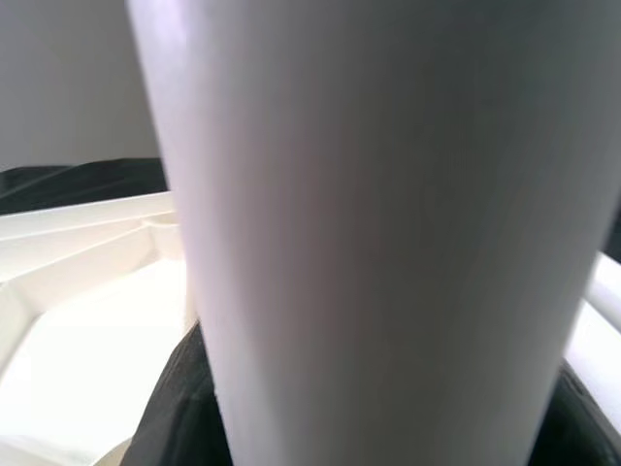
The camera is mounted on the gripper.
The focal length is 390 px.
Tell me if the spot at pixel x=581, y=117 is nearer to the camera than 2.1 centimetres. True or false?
false

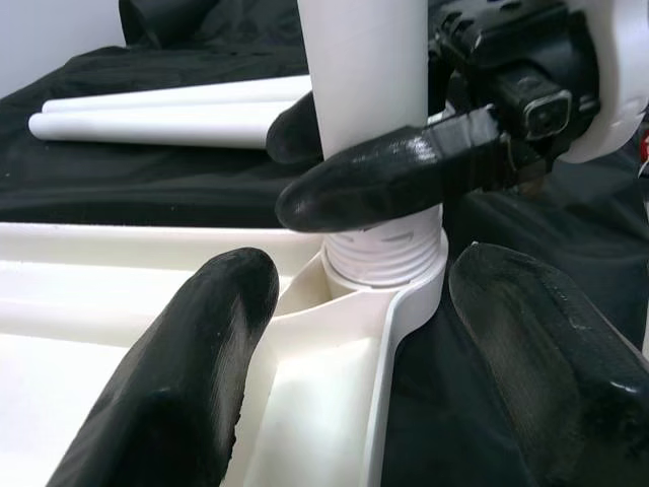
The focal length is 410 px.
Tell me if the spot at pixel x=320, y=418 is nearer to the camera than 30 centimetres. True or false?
true

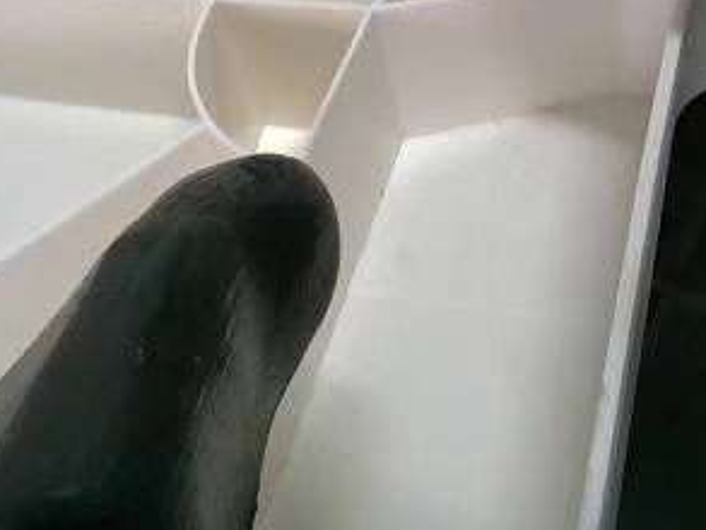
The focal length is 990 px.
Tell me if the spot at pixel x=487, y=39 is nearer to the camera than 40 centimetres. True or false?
true

